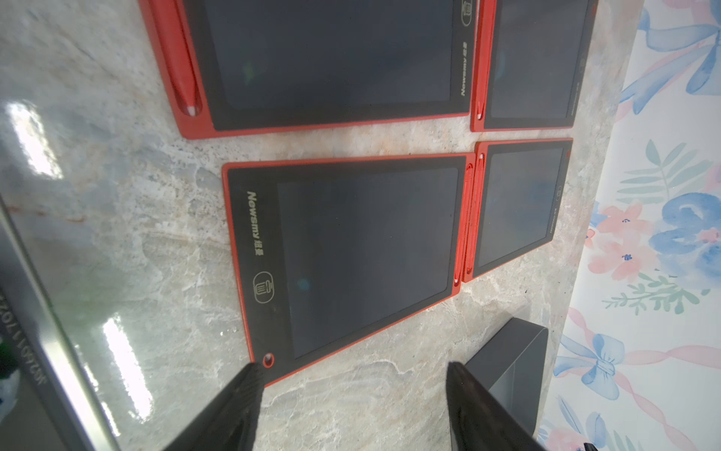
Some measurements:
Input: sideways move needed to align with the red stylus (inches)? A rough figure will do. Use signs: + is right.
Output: -3
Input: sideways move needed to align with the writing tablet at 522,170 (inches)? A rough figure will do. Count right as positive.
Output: +8
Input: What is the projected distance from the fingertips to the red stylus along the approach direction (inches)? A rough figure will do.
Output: 3
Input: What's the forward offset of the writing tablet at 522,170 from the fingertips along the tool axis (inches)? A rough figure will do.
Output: 9
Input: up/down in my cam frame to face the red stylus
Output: up
